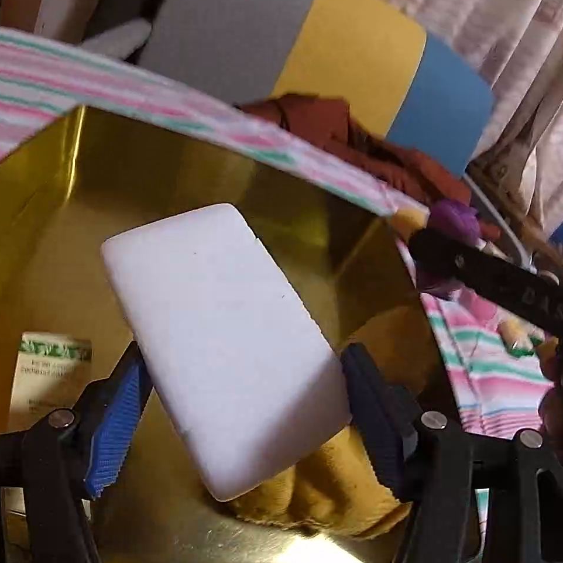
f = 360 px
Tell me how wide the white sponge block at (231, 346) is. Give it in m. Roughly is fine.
0.05 m
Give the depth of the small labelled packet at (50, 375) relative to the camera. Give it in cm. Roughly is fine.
11 cm
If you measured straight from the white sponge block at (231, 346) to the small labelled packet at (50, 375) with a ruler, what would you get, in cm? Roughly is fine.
7 cm
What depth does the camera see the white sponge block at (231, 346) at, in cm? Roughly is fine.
11 cm
